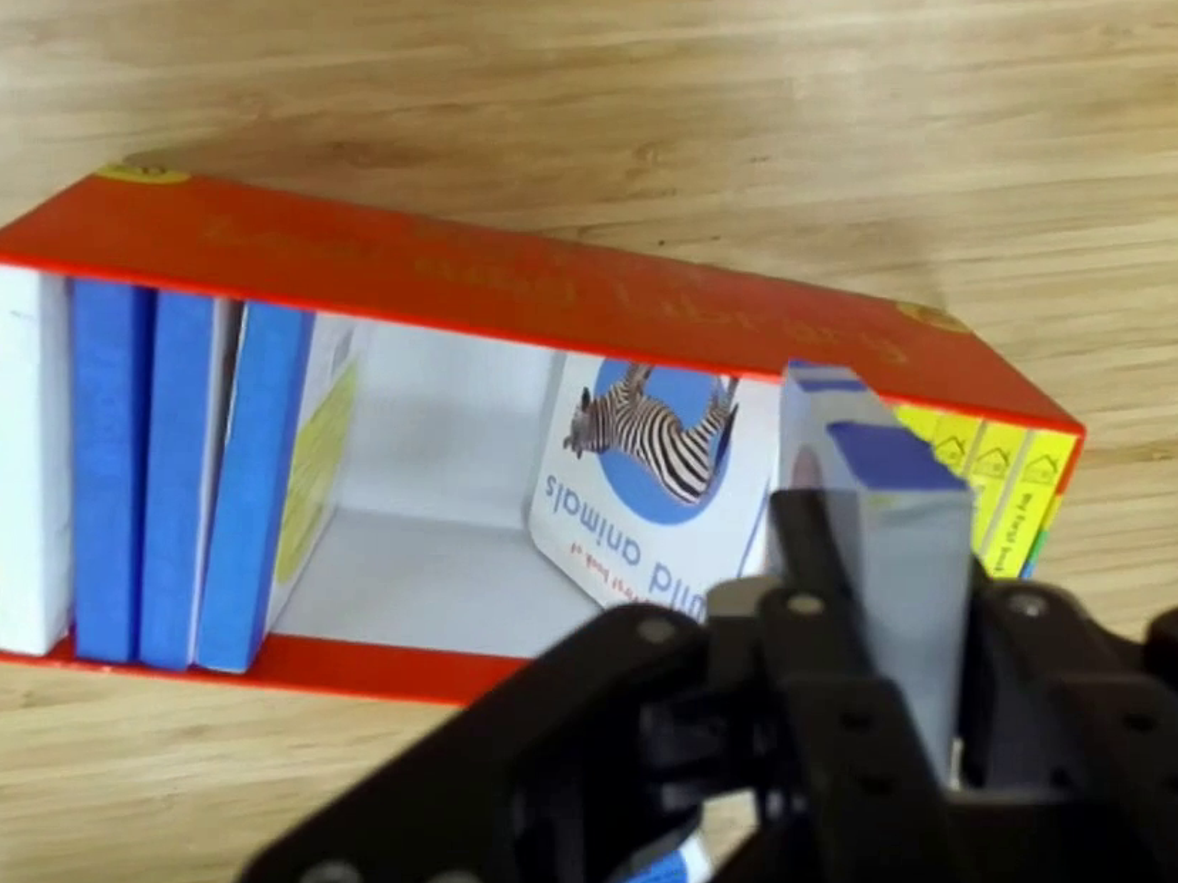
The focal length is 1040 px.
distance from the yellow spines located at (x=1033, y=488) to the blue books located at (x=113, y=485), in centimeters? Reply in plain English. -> In the real scene, the yellow spines located at (x=1033, y=488) and the blue books located at (x=113, y=485) are separated by 22.7 centimeters, point to point.
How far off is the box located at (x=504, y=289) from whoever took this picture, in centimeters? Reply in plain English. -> The distance from the camera to the box located at (x=504, y=289) is 26.2 centimeters.
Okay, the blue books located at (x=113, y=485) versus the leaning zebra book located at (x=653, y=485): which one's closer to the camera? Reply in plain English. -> Depth-wise, of the blue books located at (x=113, y=485) and the leaning zebra book located at (x=653, y=485), the nearer is the blue books.
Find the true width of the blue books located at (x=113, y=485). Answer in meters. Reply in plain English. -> For the blue books located at (x=113, y=485), the width is 0.016 meters.
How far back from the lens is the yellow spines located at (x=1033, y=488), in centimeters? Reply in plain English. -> Measured from the camera, the yellow spines located at (x=1033, y=488) is 27.3 centimeters away.
